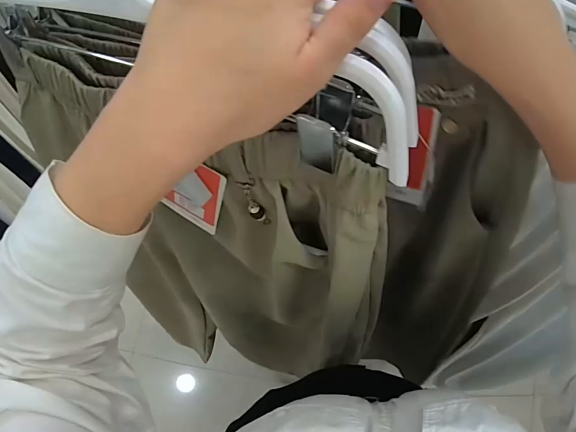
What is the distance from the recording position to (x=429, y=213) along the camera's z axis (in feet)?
1.102

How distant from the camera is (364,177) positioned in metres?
0.198

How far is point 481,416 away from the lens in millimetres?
229

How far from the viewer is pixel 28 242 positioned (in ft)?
0.551

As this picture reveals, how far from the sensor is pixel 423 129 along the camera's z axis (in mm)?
278

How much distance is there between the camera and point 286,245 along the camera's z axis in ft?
0.984

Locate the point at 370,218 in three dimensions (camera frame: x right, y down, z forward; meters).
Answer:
(0.050, 0.001, 0.236)

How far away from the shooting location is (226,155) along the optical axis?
232 millimetres

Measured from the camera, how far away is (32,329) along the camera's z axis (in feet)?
0.590

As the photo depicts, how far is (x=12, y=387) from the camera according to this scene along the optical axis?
179 mm
